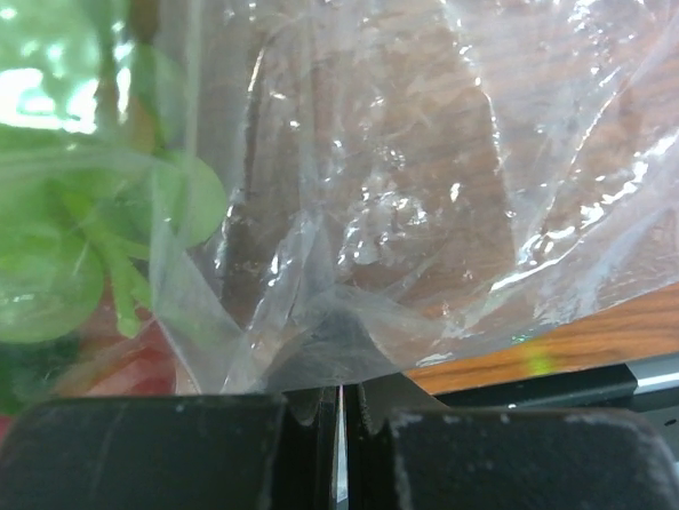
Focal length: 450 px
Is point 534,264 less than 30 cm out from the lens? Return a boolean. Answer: True
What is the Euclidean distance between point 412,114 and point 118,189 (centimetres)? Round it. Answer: 7 cm
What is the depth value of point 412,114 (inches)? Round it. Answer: 4 in
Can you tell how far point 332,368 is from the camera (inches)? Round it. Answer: 4 in
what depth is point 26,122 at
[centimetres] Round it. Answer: 10 cm
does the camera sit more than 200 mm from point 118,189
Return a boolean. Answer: False
